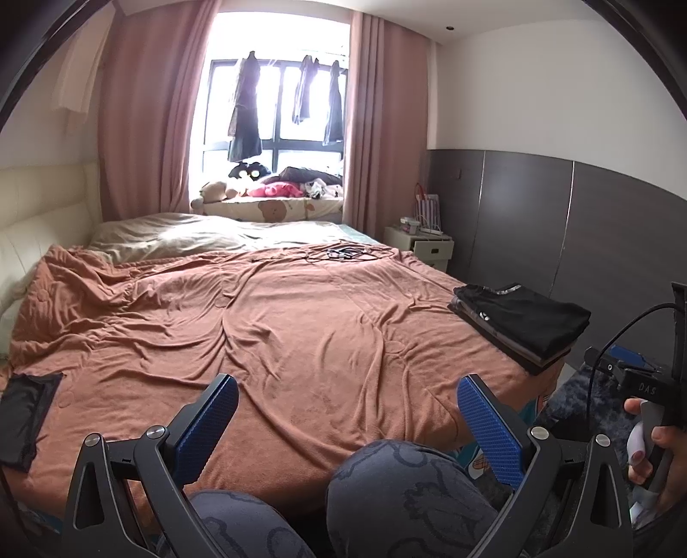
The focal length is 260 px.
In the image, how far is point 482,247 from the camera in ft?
5.343

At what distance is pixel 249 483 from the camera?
25.1cm

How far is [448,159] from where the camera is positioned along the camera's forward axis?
174.9 cm

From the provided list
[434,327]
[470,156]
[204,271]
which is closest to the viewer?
[434,327]

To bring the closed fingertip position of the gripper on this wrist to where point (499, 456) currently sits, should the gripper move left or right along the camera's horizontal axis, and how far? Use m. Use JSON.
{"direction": "right", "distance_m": 0.059}

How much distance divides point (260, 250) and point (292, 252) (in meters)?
0.139

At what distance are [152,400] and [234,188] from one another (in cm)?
159.2

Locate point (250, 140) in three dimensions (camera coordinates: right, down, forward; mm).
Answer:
(-741, -1213, 1682)

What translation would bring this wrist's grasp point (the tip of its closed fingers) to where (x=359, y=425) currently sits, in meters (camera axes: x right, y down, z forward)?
(0.019, 0.154, 0.224)

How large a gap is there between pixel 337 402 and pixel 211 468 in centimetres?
22.1

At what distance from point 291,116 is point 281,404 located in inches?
96.37

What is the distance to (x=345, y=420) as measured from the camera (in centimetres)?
36.4

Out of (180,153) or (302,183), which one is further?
(302,183)

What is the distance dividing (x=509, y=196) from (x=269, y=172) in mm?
1928

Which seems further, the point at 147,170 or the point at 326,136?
the point at 326,136

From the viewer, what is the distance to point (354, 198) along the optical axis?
1.817 metres

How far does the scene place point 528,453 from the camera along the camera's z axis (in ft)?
0.208

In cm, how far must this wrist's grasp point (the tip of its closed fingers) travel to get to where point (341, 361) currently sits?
37.6

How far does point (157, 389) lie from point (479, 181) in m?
1.973

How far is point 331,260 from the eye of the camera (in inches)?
40.80

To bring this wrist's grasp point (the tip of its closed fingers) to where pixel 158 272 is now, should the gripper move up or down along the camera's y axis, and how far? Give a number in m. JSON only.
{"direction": "up", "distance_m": 0.124}

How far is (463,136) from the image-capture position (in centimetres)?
155.8

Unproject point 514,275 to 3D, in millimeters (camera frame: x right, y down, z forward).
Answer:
(1063, -134, 1429)

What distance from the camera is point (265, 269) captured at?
0.896 metres

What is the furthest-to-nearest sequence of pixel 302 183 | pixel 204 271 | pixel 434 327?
1. pixel 302 183
2. pixel 204 271
3. pixel 434 327

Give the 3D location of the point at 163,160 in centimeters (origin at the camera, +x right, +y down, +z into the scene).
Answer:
(-114.6, -85.6, 119.0)

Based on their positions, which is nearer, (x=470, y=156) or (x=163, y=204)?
(x=163, y=204)
